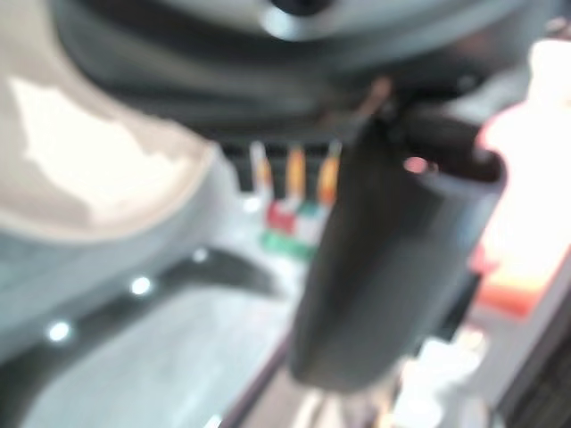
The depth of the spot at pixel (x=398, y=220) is 0.053 m.
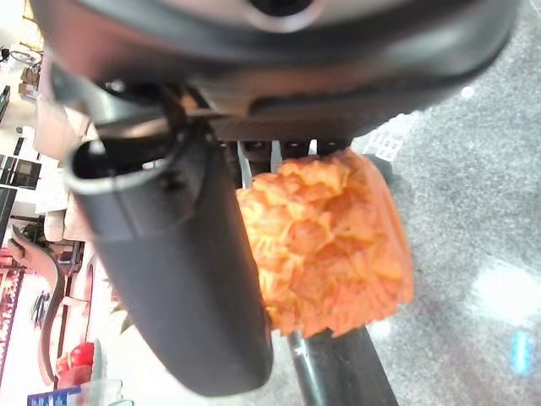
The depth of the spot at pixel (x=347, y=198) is 0.106 m.
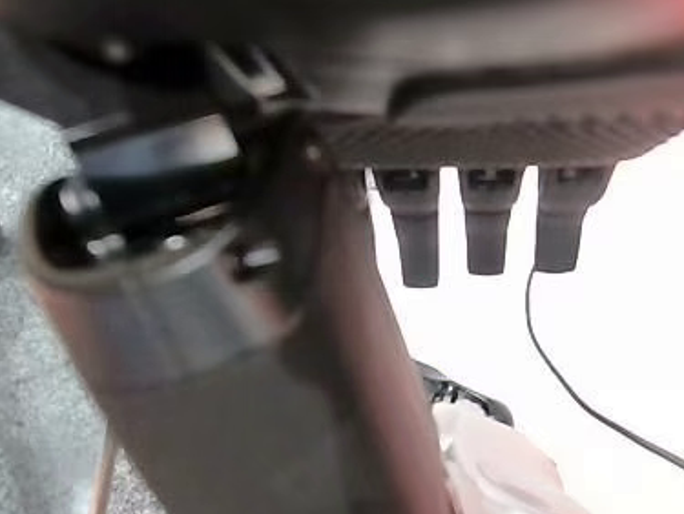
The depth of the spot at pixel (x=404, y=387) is 0.074 m.
